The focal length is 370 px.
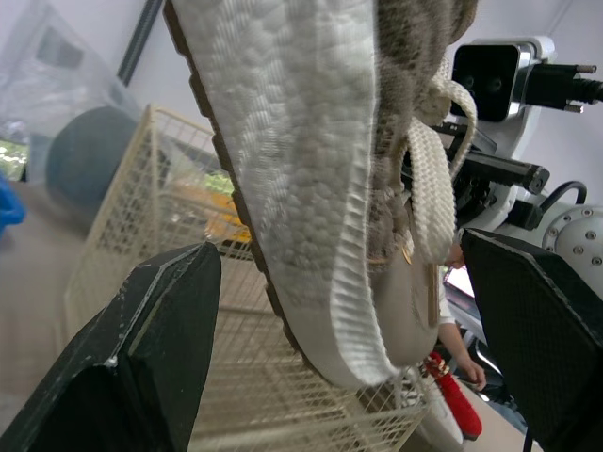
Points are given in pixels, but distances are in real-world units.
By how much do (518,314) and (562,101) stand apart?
0.170m

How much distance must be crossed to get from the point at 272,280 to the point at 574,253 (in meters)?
0.224

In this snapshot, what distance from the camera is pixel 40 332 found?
31.1cm

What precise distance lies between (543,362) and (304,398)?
1.232ft

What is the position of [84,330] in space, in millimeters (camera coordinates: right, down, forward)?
(-37, 17, 61)

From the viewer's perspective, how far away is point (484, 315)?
90mm

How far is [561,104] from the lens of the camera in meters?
0.193

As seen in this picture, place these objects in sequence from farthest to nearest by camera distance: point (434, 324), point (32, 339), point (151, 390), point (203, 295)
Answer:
1. point (32, 339)
2. point (434, 324)
3. point (203, 295)
4. point (151, 390)

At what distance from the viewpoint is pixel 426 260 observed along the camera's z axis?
0.142m

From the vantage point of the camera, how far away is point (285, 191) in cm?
9.8

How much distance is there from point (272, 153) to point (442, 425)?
1.396 feet

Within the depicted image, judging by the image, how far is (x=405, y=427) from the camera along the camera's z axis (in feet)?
1.117

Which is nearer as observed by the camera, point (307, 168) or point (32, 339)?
point (307, 168)

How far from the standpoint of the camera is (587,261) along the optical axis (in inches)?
9.28

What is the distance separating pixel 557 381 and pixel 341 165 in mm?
61

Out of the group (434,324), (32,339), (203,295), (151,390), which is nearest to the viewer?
(151,390)

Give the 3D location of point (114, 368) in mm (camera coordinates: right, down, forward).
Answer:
(-28, 21, 55)

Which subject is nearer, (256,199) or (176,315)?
(176,315)

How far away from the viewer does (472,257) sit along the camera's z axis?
96 mm

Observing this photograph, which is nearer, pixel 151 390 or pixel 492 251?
pixel 151 390

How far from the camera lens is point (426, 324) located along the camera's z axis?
0.156 metres

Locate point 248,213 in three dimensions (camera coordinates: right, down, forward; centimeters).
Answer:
(-1.6, -0.4, 10.3)

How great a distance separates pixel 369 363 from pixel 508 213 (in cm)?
14.7
